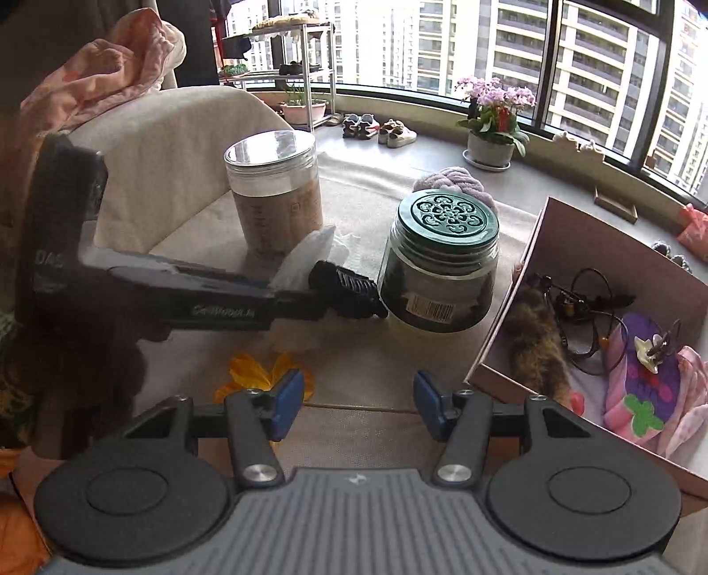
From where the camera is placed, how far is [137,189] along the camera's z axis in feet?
0.92

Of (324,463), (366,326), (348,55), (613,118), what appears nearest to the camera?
(324,463)

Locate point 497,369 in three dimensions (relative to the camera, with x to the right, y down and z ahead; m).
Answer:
(0.092, 0.048, 0.199)

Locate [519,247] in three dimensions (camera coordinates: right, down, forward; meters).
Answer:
(0.162, -0.050, 0.299)

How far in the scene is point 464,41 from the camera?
5.060 ft

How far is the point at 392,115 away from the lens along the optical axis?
2013mm

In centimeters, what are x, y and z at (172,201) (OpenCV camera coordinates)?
(-21.5, -11.1, 32.6)

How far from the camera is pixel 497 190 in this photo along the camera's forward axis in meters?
1.47

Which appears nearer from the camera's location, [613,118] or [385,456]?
[385,456]

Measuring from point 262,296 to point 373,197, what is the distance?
9.58 inches

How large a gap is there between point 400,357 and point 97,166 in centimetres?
21.5

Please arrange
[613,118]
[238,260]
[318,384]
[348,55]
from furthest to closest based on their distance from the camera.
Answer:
[348,55]
[613,118]
[238,260]
[318,384]

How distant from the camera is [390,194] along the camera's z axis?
1.214ft

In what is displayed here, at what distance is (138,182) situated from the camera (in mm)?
278

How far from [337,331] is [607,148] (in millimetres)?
2224

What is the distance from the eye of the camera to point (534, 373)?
0.603 feet

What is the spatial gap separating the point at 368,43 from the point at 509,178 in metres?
1.42

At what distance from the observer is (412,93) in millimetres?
1931

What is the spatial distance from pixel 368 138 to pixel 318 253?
6.418 ft

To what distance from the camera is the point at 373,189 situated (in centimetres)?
37.7

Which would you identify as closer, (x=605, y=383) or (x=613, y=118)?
(x=605, y=383)

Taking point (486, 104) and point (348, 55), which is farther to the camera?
point (348, 55)

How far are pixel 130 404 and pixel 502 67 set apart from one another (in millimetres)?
2293
